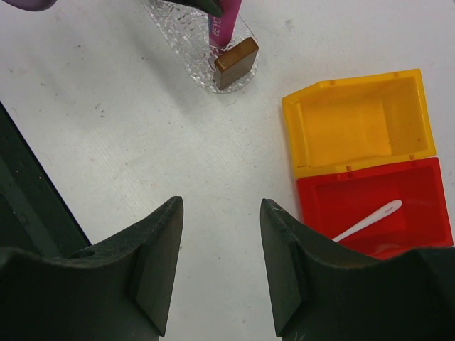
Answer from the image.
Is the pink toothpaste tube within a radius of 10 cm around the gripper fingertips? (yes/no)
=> No
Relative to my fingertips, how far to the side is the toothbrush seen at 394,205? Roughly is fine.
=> Right: 26 cm
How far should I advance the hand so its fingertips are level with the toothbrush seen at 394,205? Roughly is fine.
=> Roughly 15 cm
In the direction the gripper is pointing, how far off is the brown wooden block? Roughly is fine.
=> Roughly 25 cm
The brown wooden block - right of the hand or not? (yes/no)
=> Yes
